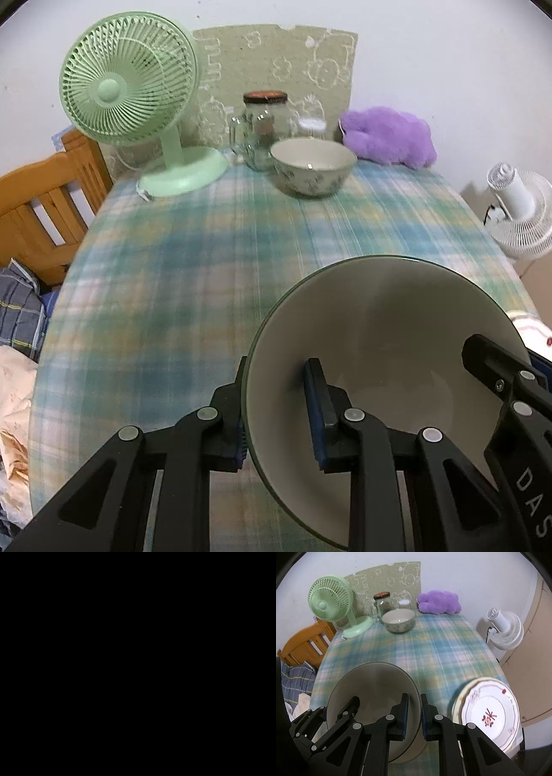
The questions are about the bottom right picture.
Which one is deeper in the image, the point at (467, 623) or the large bowl @ (372, 690)? The point at (467, 623)
Distance of the point at (458, 587) from the lens (cm)? 41.8 cm
Given the point at (343, 605) and the point at (373, 754), return the one closer to the camera. The point at (373, 754)
Hey, which is nearer the camera, the point at (440, 619) or the point at (458, 644)? The point at (458, 644)
